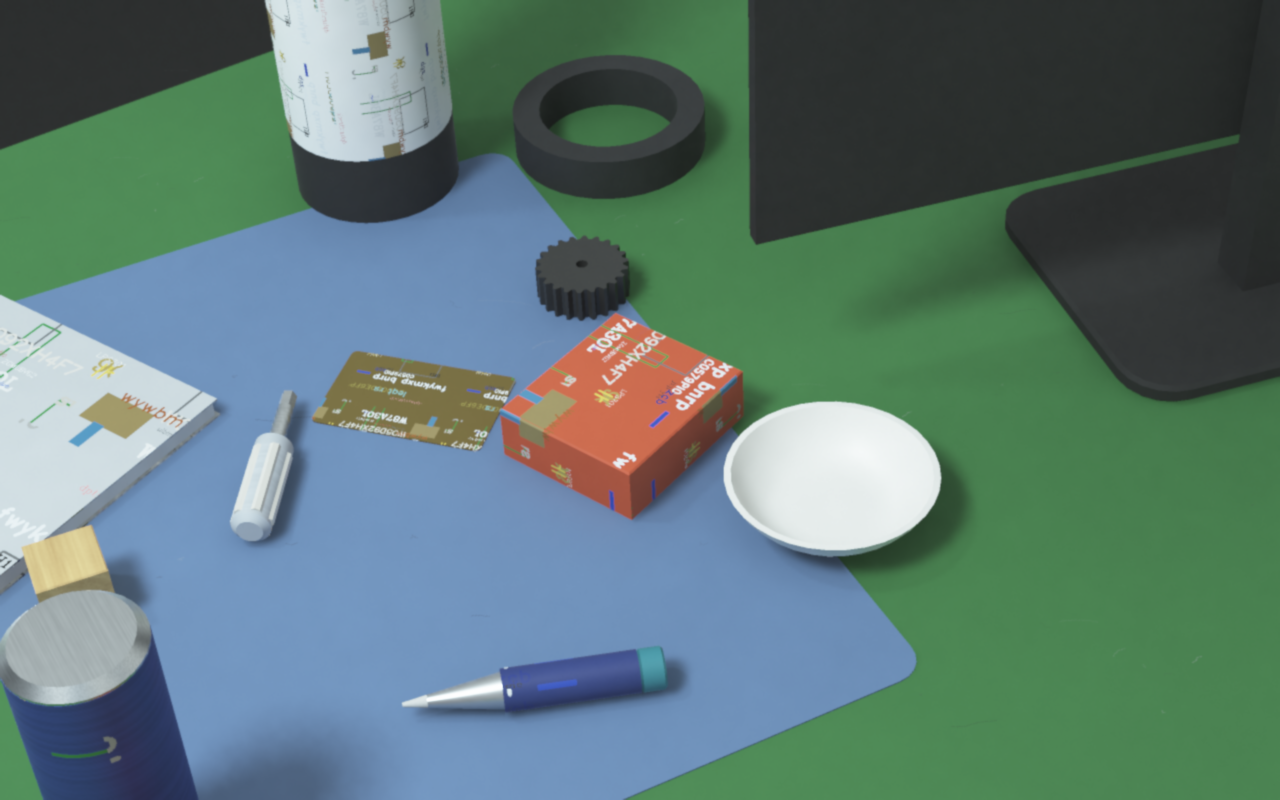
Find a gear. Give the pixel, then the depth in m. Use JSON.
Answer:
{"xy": [582, 278], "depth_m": 1.070}

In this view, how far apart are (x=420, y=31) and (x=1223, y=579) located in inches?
18.74

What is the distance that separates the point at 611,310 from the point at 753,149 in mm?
164

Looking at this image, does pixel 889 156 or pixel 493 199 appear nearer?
pixel 889 156

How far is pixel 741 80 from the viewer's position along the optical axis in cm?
123.3

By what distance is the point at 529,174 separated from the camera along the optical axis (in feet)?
3.838

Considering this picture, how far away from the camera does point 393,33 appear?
107.4 cm

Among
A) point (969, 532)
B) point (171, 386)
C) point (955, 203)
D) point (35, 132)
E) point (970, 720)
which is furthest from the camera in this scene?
point (35, 132)

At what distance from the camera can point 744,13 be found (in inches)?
50.72

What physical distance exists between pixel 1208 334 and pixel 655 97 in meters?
0.344

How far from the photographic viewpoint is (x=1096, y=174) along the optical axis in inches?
45.31

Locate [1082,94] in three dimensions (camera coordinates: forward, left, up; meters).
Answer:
(0.979, -0.202, 0.139)

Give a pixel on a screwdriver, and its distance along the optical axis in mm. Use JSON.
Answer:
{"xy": [265, 477], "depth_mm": 968}

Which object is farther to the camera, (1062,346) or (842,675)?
(1062,346)

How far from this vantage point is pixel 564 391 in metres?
0.989

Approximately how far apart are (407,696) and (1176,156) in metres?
0.535

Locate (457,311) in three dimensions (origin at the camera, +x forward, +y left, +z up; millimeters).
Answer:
(1083, 92, 45)

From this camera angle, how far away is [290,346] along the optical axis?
106.7 centimetres

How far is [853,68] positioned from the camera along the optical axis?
929mm
